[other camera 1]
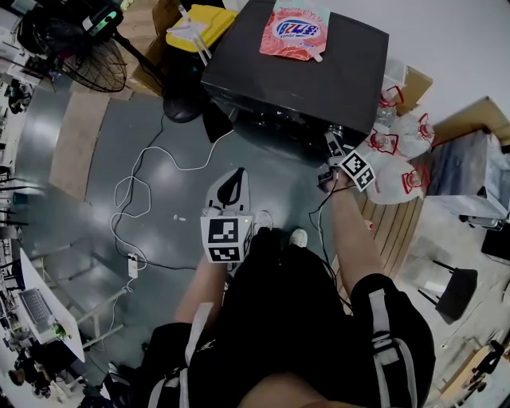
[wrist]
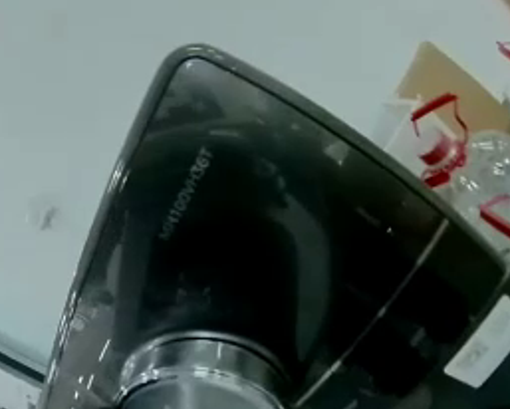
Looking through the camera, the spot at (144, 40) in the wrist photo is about 28.1 inches away.
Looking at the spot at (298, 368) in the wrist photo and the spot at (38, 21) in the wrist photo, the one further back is the spot at (38, 21) in the wrist photo.
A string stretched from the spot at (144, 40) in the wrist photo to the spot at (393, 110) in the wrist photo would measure 25.1 inches.
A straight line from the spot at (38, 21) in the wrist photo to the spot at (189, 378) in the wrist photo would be 38.7 inches long.
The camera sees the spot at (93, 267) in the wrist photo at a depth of 3.3 inches.
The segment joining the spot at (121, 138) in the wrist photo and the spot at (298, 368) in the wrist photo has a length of 32.1 inches.
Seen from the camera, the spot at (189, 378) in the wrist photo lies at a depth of 2.9 inches.
